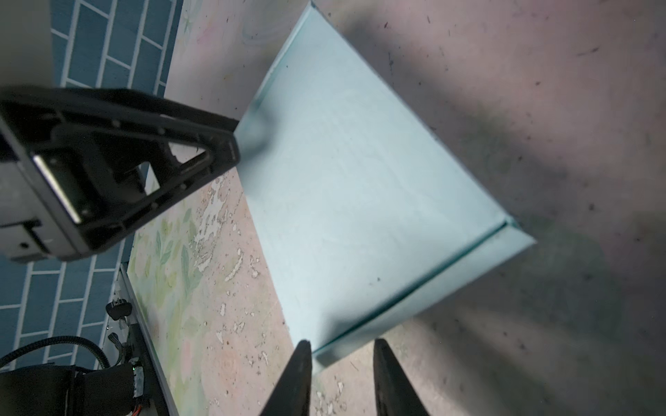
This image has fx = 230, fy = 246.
The distance between the lens and pixel column 523, row 75 is 4.0 inches.
The distance from the camera to pixel column 78, row 308 is 20.4 inches.
distance from pixel column 276, row 312 to pixel column 295, row 190 is roughly 4.2 inches
